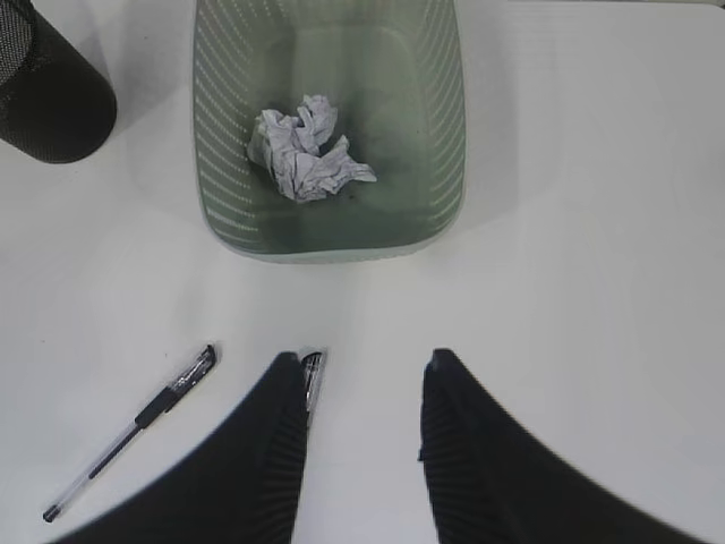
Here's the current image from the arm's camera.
Between pixel x=705, y=93 and pixel x=454, y=500, which is at greater depth?
Pixel x=705, y=93.

How far is pixel x=617, y=408 beyond pixel x=233, y=478 as seen from the camera? Report lengths in m.
0.294 meters.

please estimate depth for pixel x=258, y=390
Report lengths in m.
0.098 meters.

how far away is pixel x=196, y=518 from the camera in this shot
Report lengths in m.
0.063 meters.

Let me know the depth of pixel x=664, y=279. Report lengths in m.
0.380 meters.

